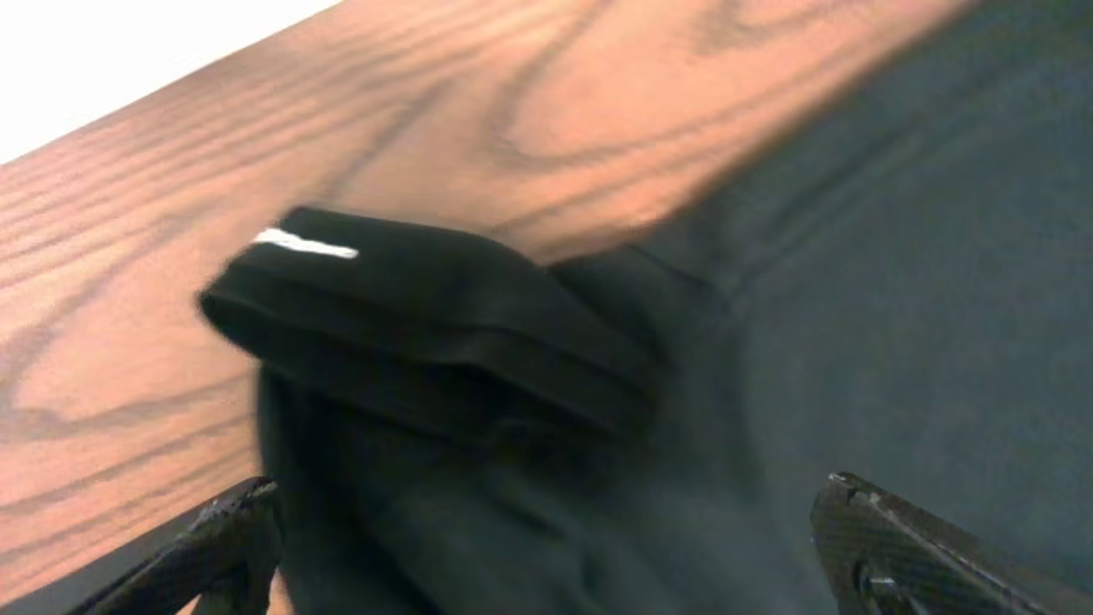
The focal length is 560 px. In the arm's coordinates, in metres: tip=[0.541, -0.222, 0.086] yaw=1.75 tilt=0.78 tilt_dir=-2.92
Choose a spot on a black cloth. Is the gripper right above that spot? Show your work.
Black cloth: at (559, 433)
Going straight down, the gripper lands at: (555, 501)
Error right in the picture ≈ 0.001 m
Error up in the picture ≈ 0.021 m
Picture right, in the arm's axes = (cos(yaw), sin(yaw)) = (cos(1.75), sin(1.75)) = (-0.178, 0.984)
Picture up, in the arm's axes = (-sin(yaw), cos(yaw)) = (-0.984, -0.178)
Move = error right · picture right + error up · picture up = 0.001 · (-0.178, 0.984) + 0.021 · (-0.984, -0.178) = (-0.021, -0.003) m
Goal = tip + move = (0.541, -0.222) + (-0.021, -0.003) = (0.520, -0.225) m
Length of the move = √((-0.021)² + (-0.003)²) = 0.021 m
Lined up (within 0.02 m)? 0.021 ≥ 0.02, so no
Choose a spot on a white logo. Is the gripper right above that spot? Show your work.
White logo: at (270, 236)
Going straight down, the gripper lands at: (555, 501)
Error right in the picture ≈ -0.108 m
Error up in the picture ≈ 0.093 m
Picture right, in the arm's axes = (cos(yaw), sin(yaw)) = (cos(1.75), sin(1.75)) = (-0.178, 0.984)
Picture up, in the arm's axes = (-sin(yaw), cos(yaw)) = (-0.984, -0.178)
Move = error right · picture right + error up · picture up = -0.108 · (-0.178, 0.984) + 0.093 · (-0.984, -0.178) = (-0.072, -0.123) m
Goal = tip + move = (0.541, -0.222) + (-0.072, -0.123) = (0.469, -0.345) m
Length of the move = √((-0.072)² + (-0.123)²) = 0.143 m
Lined up (within 0.02 m)? 0.143 ≥ 0.02, so no
